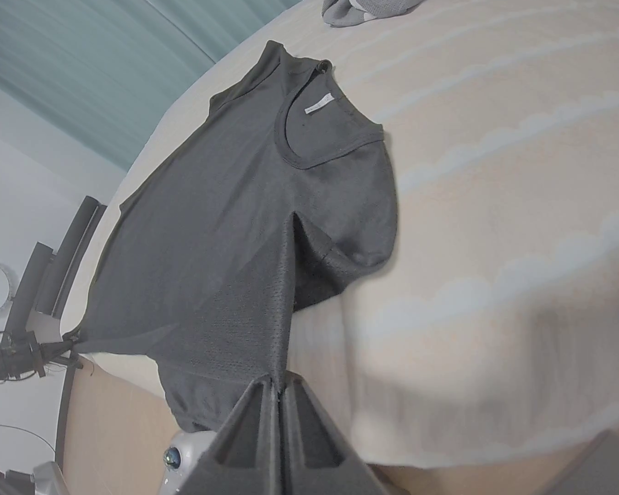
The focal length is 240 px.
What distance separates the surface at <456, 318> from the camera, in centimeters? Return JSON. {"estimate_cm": 9.7}
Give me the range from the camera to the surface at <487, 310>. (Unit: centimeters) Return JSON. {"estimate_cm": 9.1}
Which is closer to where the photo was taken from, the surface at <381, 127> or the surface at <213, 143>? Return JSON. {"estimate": "surface at <381, 127>"}
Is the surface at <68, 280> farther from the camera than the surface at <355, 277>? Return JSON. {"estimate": true}
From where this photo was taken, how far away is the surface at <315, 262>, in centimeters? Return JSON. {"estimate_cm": 12.8}
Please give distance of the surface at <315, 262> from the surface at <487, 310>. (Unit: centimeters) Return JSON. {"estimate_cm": 8.6}
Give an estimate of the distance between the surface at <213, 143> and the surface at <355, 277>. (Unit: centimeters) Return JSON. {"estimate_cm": 31.0}
